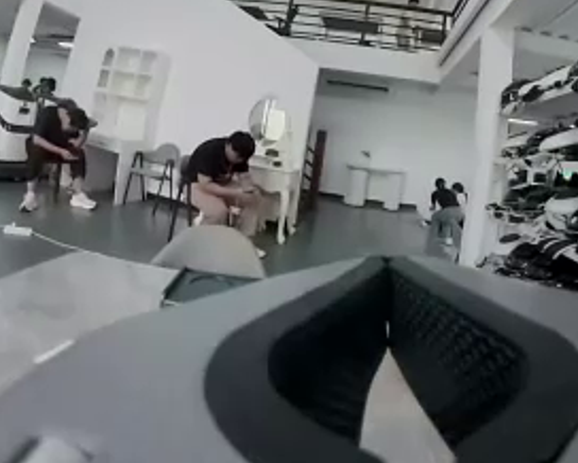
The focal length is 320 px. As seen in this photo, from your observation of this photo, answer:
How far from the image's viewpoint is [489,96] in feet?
7.414

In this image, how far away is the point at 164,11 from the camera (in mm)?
3740

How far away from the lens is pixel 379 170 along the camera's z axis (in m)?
5.689

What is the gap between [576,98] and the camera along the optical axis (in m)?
1.265

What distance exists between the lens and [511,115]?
1893 millimetres

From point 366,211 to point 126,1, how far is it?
509.9cm

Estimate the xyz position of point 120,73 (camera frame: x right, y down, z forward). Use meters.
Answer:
(-2.388, -1.892, 3.950)

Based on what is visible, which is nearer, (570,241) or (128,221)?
(570,241)

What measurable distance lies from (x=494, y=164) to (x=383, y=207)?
3.602 m

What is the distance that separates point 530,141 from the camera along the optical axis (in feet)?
5.745

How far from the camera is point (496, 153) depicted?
89.52 inches

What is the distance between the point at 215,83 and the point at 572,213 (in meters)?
3.930

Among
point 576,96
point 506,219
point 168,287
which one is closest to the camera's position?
point 168,287

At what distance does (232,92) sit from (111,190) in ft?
6.800

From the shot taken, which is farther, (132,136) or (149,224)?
(132,136)

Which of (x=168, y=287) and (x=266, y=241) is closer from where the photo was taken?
(x=168, y=287)

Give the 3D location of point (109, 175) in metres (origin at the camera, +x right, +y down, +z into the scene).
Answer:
(-2.371, -0.583, 4.222)

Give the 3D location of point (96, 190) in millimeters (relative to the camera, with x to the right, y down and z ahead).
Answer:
(-2482, -371, 4151)

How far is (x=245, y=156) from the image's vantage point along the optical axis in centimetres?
276.8

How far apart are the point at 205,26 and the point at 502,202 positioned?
404.0 cm

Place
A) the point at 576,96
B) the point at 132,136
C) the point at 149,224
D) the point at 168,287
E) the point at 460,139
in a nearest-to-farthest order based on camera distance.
the point at 168,287 < the point at 576,96 < the point at 149,224 < the point at 132,136 < the point at 460,139

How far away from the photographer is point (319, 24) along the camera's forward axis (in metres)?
4.989

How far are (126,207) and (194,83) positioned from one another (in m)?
1.701
